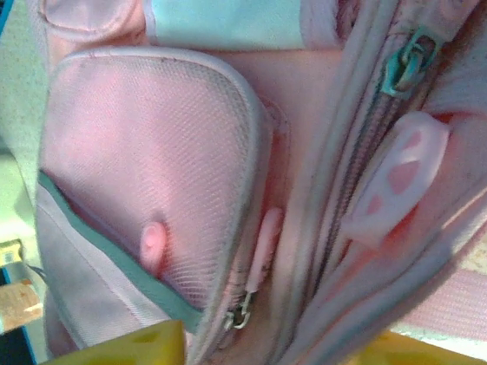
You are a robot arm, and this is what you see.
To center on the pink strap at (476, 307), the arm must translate right.
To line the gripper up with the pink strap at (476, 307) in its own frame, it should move 9.8 cm right and 3.3 cm down.
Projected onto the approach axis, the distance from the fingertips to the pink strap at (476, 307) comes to 4.8 cm.
